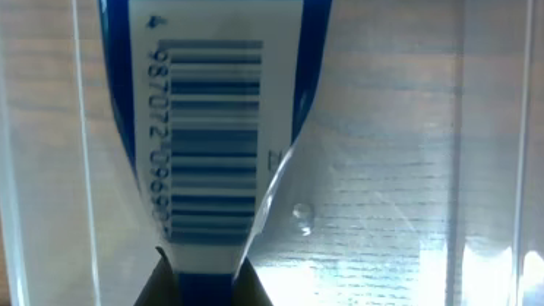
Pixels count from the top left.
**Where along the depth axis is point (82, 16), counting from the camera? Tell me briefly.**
Somewhere near 20.3 cm.

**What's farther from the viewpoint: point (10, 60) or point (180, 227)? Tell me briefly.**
Point (10, 60) sits farther back.

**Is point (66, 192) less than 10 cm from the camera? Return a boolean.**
False

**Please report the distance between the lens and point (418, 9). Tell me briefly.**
I'd say 18.0 cm.

